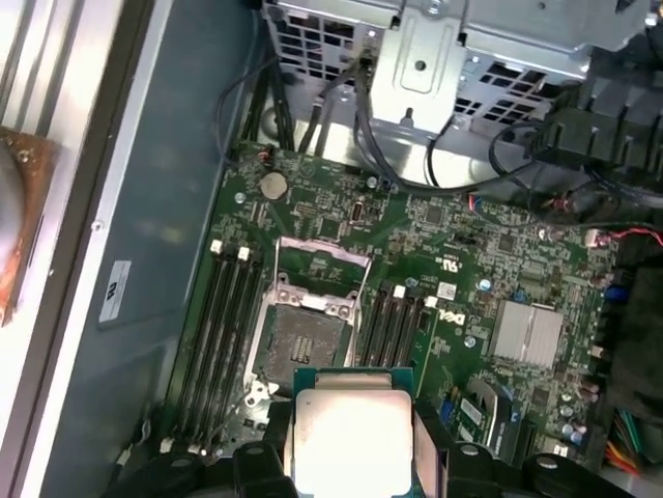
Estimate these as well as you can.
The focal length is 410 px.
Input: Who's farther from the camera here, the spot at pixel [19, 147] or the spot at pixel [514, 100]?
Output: The spot at pixel [19, 147] is deeper.
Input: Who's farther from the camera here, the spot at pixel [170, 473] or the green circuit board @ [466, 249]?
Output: The green circuit board @ [466, 249] is deeper.
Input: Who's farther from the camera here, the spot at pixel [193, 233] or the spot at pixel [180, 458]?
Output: The spot at pixel [193, 233] is deeper.
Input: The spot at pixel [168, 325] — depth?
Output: I'd estimate 28.1 cm.
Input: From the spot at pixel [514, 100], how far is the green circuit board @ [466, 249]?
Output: approx 10.9 cm
